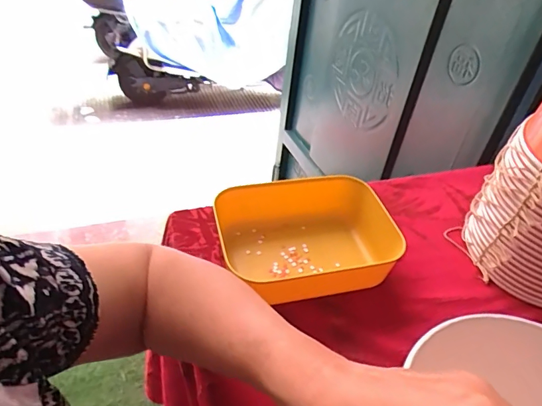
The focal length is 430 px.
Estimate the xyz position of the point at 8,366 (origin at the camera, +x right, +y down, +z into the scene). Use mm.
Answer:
(-144, 90, 236)

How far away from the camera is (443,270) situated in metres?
0.51

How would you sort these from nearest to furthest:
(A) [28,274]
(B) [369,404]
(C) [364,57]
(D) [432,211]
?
(B) [369,404] → (A) [28,274] → (D) [432,211] → (C) [364,57]

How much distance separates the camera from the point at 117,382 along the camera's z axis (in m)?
1.19

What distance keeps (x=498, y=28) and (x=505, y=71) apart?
75 mm

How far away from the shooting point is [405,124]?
89.7 centimetres

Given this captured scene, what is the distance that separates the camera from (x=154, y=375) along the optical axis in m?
0.76

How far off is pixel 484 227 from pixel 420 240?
0.244 feet

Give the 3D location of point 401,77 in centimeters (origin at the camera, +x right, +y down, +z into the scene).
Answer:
(26.4, -25.4, 87.3)

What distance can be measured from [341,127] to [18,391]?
3.355ft

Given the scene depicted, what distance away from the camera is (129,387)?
1194 mm

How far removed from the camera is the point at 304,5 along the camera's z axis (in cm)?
121.2

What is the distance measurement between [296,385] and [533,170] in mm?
344

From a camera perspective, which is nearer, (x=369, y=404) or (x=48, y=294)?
(x=369, y=404)

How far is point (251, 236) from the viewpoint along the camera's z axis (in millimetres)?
513

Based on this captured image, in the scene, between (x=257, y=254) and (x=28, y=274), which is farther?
(x=257, y=254)

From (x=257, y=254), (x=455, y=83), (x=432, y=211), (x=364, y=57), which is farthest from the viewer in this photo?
(x=364, y=57)

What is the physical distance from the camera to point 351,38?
1016mm

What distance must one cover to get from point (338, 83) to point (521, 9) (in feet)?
1.71

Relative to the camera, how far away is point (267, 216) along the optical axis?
519mm

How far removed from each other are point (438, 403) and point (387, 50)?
847mm

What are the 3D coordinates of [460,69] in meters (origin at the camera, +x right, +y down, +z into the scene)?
(0.326, -0.230, 0.740)
